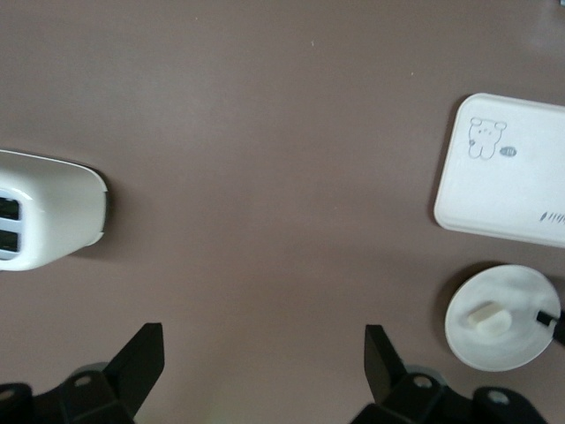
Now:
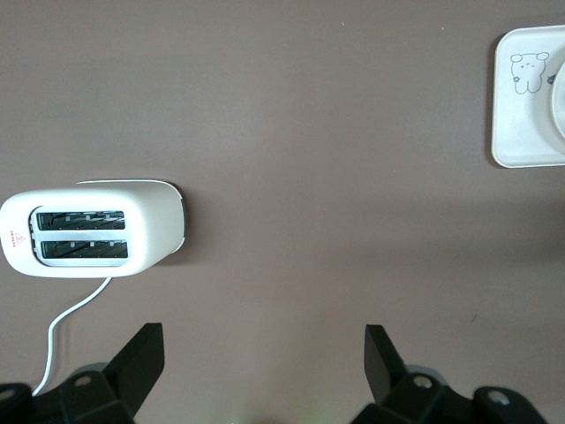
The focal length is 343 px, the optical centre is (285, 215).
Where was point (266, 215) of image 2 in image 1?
[195, 226]
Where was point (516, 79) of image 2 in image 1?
[471, 142]
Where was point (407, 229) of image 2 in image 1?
[337, 267]
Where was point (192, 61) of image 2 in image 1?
[143, 44]
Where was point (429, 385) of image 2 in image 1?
on the gripper
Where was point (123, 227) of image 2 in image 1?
[16, 217]
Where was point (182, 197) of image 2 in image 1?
[107, 189]
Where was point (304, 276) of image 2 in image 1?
[224, 294]
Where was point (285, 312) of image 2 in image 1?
[198, 327]
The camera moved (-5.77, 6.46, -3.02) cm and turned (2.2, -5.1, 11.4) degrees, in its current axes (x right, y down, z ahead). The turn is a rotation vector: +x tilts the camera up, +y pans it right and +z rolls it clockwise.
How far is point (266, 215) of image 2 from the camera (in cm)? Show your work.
Same point in image 1: (195, 226)
Lens distortion: small
With the camera's turn undone = (195, 226) rotated by (-2.2, 5.1, -11.4) degrees = (232, 253)
Parallax in y = 253 − 215 = 38 px
Pixels from centre = 253 − 215 = 38 px
Depth = (focal length × move down − pixels from centre × move ahead) ÷ parallax = (343 × 6.46 − 38 × (-3.02)) ÷ 38 = (2215.78 − (-114.76)) ÷ 38 = 2330.54 ÷ 38 = 61.3 cm
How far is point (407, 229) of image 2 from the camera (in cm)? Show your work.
Same point in image 1: (337, 267)
Lens distortion: small
With the camera's turn undone = (337, 267) rotated by (-2.2, 5.1, -11.4) degrees = (380, 267)
Parallax in y = 267 − 229 = 38 px
Pixels from centre = 267 − 215 = 52 px
Depth = (focal length × move down − pixels from centre × move ahead) ÷ parallax = (343 × 6.46 − 52 × (-3.02)) ÷ 38 = (2215.78 − (-157.04)) ÷ 38 = 2372.82 ÷ 38 = 62.4 cm
